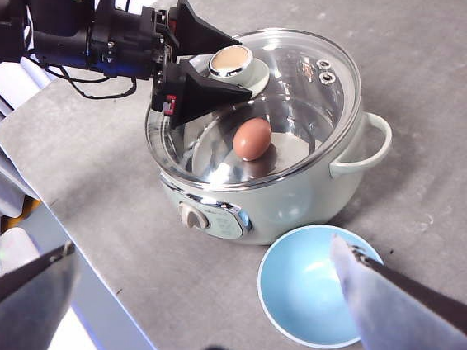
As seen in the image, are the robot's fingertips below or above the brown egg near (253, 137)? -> below
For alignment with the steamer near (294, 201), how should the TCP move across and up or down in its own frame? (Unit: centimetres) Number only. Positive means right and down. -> 8, 8
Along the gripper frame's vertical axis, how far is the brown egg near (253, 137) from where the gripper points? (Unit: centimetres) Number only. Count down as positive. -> 5
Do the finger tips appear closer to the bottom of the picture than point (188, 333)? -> no
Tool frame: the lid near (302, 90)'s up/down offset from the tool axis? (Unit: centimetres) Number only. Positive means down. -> -1
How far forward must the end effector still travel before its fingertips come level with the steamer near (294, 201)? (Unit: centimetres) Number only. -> 22
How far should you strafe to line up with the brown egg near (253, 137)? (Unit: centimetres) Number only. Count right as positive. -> 6
